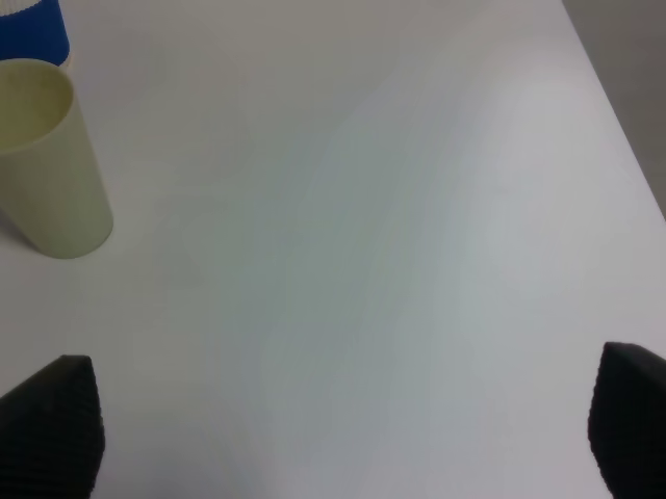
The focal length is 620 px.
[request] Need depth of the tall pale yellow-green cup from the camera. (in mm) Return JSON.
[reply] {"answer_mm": 341}
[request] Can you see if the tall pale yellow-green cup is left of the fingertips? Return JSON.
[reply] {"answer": true}
